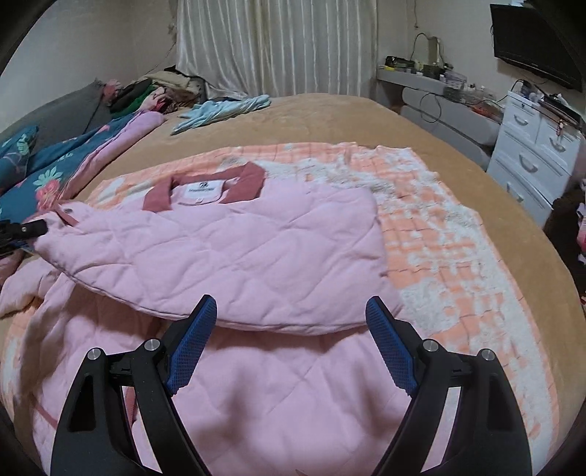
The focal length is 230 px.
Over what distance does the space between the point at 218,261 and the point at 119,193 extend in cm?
50.0

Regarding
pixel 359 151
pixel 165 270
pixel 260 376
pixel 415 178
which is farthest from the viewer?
pixel 359 151

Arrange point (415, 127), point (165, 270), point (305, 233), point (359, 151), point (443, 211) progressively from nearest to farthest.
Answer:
point (165, 270), point (305, 233), point (443, 211), point (359, 151), point (415, 127)

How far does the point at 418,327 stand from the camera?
0.185 metres

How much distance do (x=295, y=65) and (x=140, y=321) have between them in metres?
2.644

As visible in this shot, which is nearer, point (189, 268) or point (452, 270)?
point (189, 268)

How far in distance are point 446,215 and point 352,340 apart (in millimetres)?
285

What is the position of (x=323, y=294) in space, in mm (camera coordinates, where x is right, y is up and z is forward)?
(27, -45, 185)

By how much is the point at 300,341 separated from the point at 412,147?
620 millimetres

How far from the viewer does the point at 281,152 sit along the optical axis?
49.1cm

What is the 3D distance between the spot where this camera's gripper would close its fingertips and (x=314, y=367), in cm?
7.5

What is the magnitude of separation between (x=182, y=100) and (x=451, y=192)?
2286 millimetres

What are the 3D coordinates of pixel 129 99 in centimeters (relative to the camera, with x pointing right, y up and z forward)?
(-138.5, 120.5, 124.3)

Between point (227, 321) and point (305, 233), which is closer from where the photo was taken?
point (227, 321)

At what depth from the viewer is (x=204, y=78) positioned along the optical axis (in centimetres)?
189.2

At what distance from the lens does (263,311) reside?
0.550 feet

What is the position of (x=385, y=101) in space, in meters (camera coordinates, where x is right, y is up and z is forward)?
(1.140, 1.697, 2.185)

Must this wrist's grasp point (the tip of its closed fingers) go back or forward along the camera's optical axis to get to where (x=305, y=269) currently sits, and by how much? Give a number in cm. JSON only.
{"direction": "forward", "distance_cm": 7.1}

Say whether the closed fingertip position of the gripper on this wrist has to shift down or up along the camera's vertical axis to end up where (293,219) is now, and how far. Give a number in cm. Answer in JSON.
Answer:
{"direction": "up", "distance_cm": 5.9}

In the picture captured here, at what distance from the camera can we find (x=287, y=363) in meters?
0.164

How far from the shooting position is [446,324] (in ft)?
0.600

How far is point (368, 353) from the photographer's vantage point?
15.7cm

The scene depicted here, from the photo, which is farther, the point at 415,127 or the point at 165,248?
the point at 415,127

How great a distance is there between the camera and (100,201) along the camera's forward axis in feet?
1.495

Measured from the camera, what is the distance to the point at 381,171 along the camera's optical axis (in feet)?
1.373

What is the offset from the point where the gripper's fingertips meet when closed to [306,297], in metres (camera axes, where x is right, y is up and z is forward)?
(0.011, -0.011, 0.053)

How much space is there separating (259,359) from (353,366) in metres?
0.077
